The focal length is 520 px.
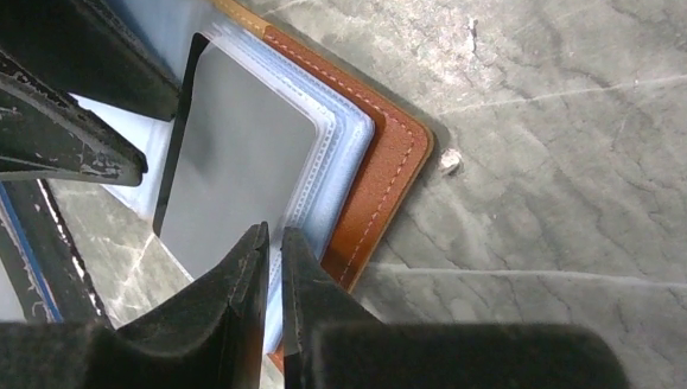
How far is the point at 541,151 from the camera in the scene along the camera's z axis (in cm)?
11.2

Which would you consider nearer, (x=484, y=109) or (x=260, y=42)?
(x=484, y=109)

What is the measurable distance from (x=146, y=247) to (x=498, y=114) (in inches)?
6.66

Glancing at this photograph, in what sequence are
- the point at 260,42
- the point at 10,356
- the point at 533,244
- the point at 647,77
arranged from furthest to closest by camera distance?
the point at 260,42
the point at 533,244
the point at 647,77
the point at 10,356

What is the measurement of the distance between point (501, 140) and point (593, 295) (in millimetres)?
38

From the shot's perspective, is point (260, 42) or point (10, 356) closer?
point (10, 356)

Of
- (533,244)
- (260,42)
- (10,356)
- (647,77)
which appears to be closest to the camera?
(10,356)

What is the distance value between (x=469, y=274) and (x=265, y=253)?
2.01 inches

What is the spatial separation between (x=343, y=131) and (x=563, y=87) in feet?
0.164

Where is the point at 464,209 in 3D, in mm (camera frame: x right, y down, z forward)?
(29, 3, 127)

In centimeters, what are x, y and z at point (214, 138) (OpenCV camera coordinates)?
(-4.0, -1.8, 15.7)

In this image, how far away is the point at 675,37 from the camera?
9.3 cm

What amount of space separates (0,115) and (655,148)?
0.158m

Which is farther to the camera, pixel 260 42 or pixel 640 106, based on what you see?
pixel 260 42

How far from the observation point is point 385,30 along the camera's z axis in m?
0.125

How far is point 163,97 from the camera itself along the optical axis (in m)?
0.164

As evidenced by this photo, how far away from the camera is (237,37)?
144 millimetres

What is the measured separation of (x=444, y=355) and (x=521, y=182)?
3.58 inches

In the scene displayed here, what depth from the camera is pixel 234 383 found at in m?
0.074

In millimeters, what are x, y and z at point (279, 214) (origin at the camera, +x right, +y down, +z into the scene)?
(-19, 6, 149)

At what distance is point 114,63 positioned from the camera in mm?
159

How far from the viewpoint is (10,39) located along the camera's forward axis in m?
0.158

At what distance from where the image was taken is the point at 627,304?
111mm
